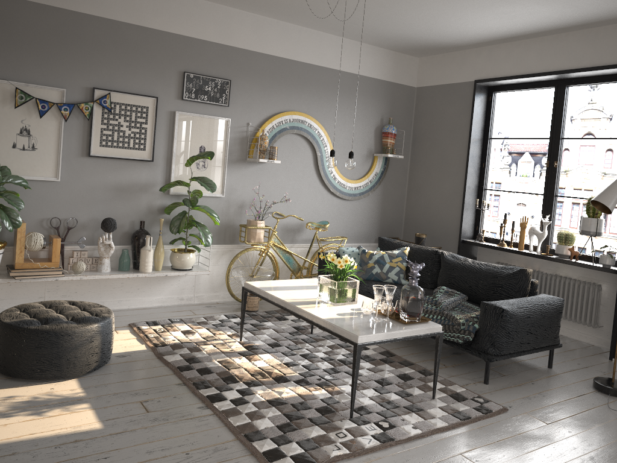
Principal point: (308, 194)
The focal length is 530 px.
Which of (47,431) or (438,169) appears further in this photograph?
(438,169)

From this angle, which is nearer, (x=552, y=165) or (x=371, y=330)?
(x=371, y=330)

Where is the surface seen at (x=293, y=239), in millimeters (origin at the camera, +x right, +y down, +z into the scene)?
(-167, 503, 6020)

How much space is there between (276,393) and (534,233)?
3.40m

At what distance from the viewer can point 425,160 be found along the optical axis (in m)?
6.69

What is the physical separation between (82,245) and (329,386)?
247 cm

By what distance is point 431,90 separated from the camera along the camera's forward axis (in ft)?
21.8

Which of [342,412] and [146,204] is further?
[146,204]

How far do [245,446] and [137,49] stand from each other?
3608 millimetres

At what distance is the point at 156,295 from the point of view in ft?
17.0

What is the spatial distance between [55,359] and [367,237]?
409cm

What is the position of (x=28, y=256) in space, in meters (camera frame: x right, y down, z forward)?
(-2.38, 0.52, 4.52)

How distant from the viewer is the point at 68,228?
183 inches

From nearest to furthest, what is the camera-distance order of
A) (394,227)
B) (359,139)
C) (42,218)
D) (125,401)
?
(125,401), (42,218), (359,139), (394,227)

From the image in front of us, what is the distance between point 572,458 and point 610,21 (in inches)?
148

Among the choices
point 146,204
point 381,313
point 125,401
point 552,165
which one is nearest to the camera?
point 125,401

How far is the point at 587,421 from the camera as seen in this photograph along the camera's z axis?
3.40 meters

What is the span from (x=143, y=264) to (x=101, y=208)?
2.08ft

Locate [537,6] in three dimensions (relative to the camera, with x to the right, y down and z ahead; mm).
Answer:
(1959, -1610, 4566)

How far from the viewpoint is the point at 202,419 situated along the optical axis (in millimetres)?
2987

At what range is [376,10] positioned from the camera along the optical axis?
16.6 ft

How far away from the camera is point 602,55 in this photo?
493cm

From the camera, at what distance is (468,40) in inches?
228
